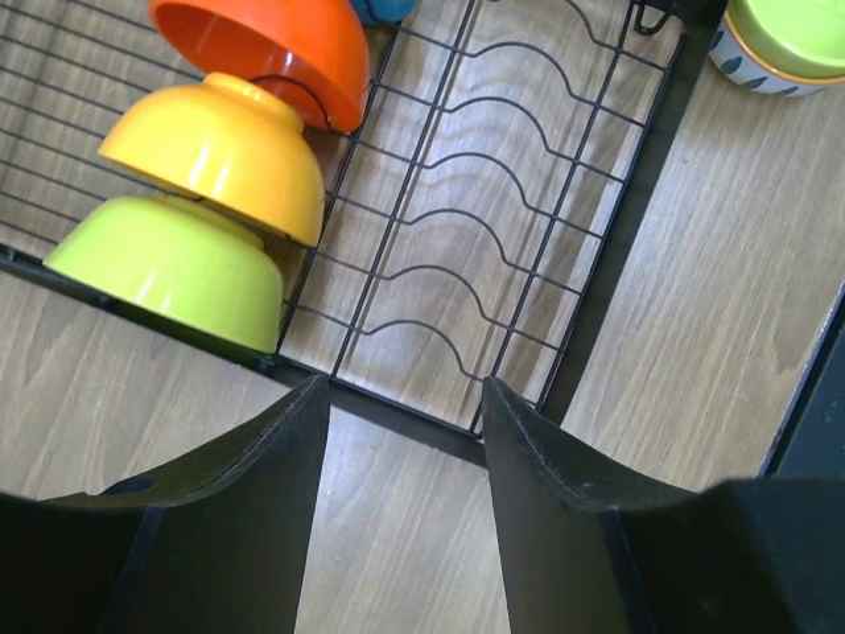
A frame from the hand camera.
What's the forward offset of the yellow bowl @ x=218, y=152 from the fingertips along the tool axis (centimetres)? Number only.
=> 11.8
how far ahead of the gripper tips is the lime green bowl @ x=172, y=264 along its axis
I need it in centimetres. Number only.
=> 7.7
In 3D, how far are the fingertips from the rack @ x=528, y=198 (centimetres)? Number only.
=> 21.7
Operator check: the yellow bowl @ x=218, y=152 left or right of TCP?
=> left
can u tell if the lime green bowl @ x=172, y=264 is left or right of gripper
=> left
